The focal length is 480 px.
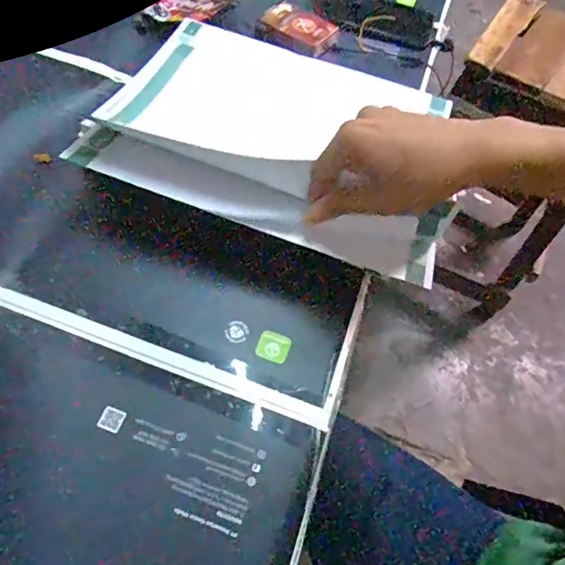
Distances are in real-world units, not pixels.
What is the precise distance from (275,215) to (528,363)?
116.9cm

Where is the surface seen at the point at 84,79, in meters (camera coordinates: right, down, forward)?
(-0.219, -0.224, 0.534)

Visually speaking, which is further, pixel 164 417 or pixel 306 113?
pixel 306 113

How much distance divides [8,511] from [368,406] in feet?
3.089

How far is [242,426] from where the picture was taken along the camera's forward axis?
361mm

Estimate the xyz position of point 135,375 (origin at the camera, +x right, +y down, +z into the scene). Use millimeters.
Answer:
(-113, 71, 372)

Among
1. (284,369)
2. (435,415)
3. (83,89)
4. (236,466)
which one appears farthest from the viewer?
(435,415)

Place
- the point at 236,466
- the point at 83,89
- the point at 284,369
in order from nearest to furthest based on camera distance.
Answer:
the point at 236,466, the point at 284,369, the point at 83,89

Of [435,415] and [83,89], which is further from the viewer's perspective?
[435,415]

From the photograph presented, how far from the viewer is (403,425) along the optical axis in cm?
116.3

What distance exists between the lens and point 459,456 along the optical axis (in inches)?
45.30

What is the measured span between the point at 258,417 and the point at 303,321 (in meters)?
0.088

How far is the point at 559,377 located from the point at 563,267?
0.322m

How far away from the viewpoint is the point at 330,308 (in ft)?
1.349

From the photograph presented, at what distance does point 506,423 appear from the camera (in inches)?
48.00

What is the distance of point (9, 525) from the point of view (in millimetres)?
314

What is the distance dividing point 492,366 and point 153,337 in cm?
113.0

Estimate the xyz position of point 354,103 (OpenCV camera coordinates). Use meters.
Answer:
(0.079, -0.197, 0.531)

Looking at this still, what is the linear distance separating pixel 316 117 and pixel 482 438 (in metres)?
0.975

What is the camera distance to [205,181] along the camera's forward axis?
39.8 centimetres

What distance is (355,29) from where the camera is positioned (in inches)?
24.47

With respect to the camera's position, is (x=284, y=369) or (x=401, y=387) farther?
(x=401, y=387)

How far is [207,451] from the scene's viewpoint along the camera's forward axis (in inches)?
13.74
